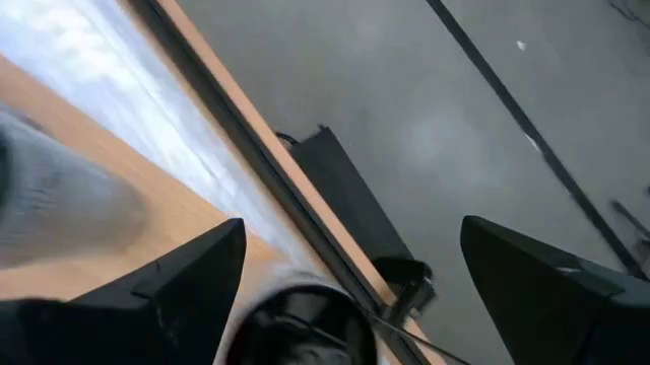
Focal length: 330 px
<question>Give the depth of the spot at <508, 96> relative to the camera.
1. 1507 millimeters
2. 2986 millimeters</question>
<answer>1</answer>
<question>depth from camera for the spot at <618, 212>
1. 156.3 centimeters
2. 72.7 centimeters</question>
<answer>1</answer>
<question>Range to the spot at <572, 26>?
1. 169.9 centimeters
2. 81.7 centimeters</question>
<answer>1</answer>
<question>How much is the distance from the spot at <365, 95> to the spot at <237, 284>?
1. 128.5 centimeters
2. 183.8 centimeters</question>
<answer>1</answer>
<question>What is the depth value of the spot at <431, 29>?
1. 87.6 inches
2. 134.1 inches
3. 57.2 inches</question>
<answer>3</answer>
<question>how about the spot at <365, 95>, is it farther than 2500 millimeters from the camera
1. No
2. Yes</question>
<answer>1</answer>
